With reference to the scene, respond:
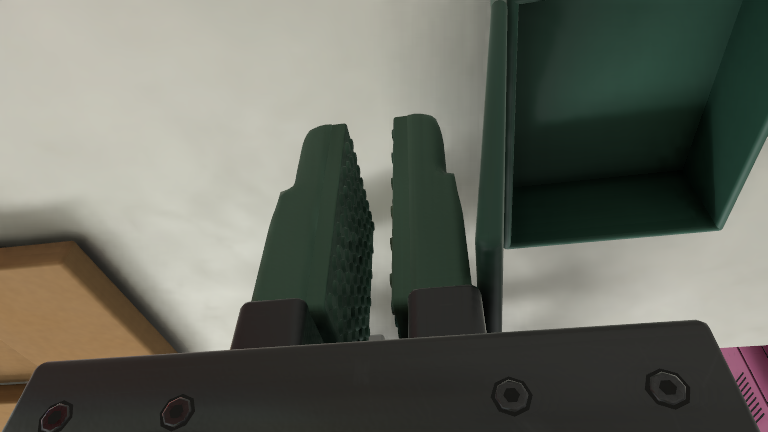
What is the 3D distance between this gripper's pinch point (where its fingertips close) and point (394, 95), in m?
0.07

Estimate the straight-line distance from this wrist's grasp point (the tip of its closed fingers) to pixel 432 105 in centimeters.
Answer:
6.8

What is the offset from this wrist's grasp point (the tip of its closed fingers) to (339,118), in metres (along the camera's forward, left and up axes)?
(0.062, 0.017, 0.028)

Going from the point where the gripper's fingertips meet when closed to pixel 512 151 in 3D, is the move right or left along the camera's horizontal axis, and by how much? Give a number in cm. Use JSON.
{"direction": "right", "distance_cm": 4.1}

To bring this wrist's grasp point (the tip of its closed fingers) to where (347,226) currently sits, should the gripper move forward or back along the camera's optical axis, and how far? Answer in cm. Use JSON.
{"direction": "back", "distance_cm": 2.3}

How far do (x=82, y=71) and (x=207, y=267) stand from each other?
4.56 inches

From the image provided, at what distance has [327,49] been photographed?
173mm

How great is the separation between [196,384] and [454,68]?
0.14m

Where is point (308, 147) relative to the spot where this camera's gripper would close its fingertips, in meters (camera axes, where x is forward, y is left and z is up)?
(-0.018, 0.017, 0.005)

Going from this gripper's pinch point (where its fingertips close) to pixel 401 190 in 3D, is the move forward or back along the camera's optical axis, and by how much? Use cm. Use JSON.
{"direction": "back", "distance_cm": 3.2}

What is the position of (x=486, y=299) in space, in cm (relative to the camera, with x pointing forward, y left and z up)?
(8.2, -1.7, -1.4)

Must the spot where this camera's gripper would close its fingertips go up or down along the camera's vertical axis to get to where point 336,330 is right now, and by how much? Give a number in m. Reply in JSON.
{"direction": "down", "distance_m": 0.031}

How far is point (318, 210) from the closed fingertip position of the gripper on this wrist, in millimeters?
36

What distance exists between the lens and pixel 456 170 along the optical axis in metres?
0.21

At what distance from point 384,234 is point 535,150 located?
82mm

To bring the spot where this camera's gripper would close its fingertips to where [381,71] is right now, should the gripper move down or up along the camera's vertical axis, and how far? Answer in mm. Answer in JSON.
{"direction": "up", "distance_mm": 42}

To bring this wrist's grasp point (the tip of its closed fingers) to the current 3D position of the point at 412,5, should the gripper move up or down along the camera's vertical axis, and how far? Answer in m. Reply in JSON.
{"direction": "up", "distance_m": 0.058}

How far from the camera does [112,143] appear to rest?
204mm

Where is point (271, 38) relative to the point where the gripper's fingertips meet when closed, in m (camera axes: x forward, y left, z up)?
(0.039, 0.038, 0.050)

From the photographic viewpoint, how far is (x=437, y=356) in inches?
2.57
